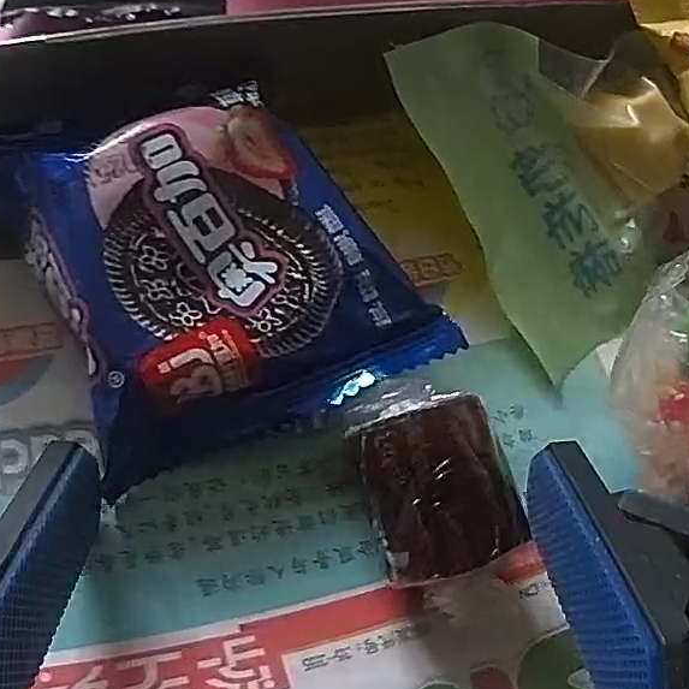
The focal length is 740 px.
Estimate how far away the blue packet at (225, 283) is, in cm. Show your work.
Physical span ≈ 5.8 cm
Endpoints: (152, 117), (287, 422)
Apparent span = √((287 − 152)² + (422 − 117)²) = 334 px
Depth = focal length × physical span ÷ apparent span = 740 × 5.8 ÷ 334 = 12.9 cm
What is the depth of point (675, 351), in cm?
12.9
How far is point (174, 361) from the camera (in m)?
0.117
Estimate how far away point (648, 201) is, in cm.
16.9
